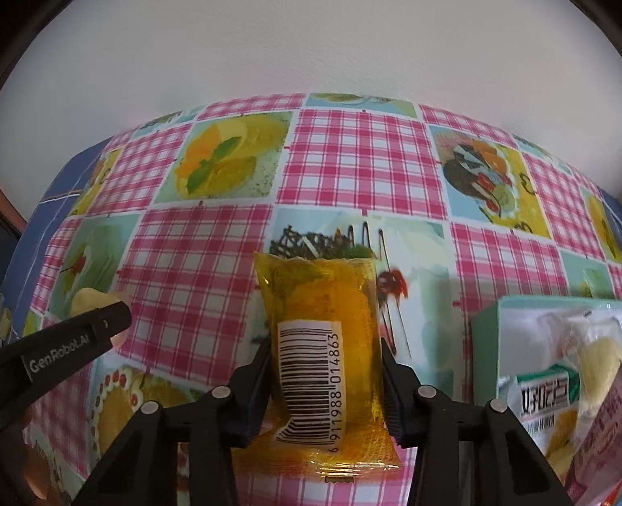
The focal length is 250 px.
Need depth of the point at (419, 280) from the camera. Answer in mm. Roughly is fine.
135 mm
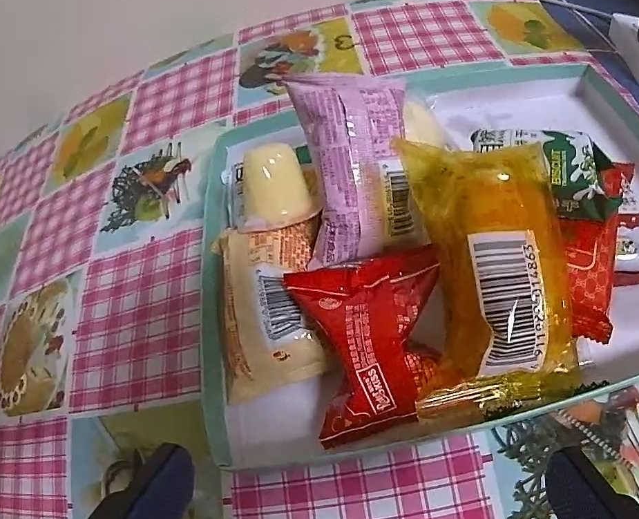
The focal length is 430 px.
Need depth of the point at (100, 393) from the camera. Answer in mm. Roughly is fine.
236 mm
